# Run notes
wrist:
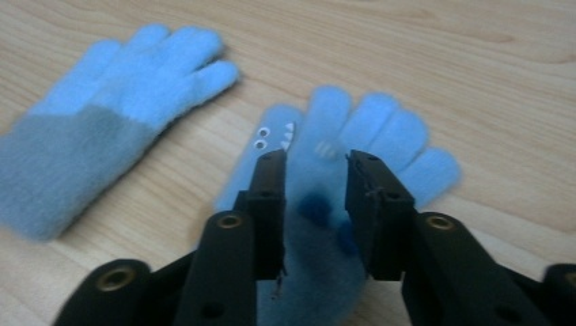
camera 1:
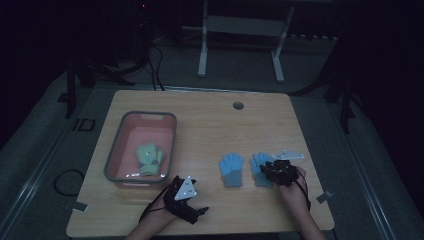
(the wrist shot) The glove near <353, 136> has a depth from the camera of 13.6 centimeters.
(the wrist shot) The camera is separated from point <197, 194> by 13.2 centimeters.
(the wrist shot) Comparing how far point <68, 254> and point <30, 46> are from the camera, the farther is point <30, 46>.
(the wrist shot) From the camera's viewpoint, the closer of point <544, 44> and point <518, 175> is point <518, 175>.
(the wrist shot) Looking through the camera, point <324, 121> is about 13.9 centimeters away.
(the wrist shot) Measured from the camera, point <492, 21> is 18.0 centimeters away.
